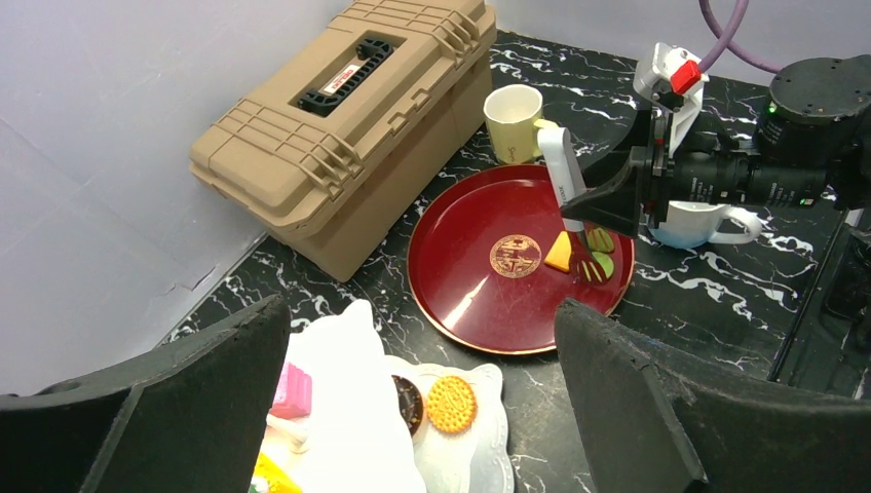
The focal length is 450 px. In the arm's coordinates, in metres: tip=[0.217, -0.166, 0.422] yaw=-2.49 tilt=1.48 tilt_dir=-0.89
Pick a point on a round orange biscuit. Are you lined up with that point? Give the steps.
Round orange biscuit: pixel (452, 405)
Where the gripper would land if it went straight down: (504, 472)
Gap right in the picture ≈ -0.033 m
Gap up in the picture ≈ 0.038 m
Picture right, in the arm's axes = (cos(yaw), sin(yaw)) = (cos(-2.49), sin(-2.49)) = (-0.795, -0.606)
Picture up, in the arm's axes = (-sin(yaw), cos(yaw)) = (0.606, -0.795)
Move = gap right × picture right + gap up × picture up = -0.033 × (-0.795, -0.606) + 0.038 × (0.606, -0.795) = (0.049, -0.010) m
Target = tip + move = (0.217, -0.166) + (0.049, -0.010) = (0.266, -0.176) m
Distance to move = √(0.049² + (-0.010)²) = 0.050 m
Lined up (within 0.02 m)? 0.050 ≥ 0.02, so no
